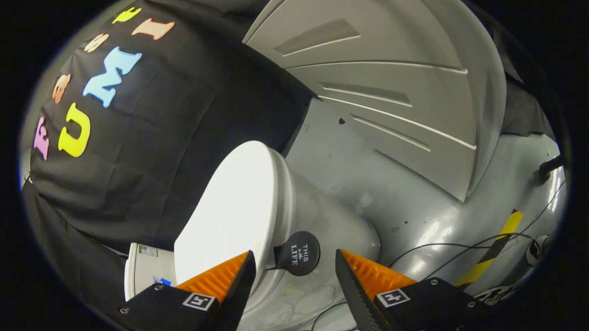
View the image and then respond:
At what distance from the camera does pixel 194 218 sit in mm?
387

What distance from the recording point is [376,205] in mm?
566

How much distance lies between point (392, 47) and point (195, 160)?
1038 millimetres

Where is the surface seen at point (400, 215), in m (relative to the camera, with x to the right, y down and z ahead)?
(0.325, 0.171, 0.490)

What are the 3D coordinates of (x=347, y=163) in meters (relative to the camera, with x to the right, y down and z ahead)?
(0.211, -0.009, 0.739)

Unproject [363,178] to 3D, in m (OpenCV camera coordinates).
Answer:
(0.252, 0.051, 0.653)

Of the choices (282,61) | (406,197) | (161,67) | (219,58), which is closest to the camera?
(282,61)

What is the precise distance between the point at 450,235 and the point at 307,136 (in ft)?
2.84

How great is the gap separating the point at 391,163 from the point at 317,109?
0.67 metres

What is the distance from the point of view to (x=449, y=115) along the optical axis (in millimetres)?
130

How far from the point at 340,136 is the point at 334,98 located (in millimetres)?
488

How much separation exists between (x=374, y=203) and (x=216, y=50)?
117.3cm

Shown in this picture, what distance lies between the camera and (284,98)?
3.739ft

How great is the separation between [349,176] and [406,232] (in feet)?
1.06

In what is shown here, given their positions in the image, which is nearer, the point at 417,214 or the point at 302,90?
the point at 417,214

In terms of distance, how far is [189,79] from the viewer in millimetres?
792

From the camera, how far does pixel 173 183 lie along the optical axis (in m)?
0.90

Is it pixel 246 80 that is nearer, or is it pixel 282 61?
pixel 282 61

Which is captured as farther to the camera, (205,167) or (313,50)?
(205,167)

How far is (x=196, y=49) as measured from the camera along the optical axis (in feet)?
2.44

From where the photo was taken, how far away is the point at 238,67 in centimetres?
92.1

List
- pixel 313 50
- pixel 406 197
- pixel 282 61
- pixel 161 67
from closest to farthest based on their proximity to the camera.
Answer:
pixel 313 50, pixel 282 61, pixel 406 197, pixel 161 67

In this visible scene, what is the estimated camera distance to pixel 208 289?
0.247 feet
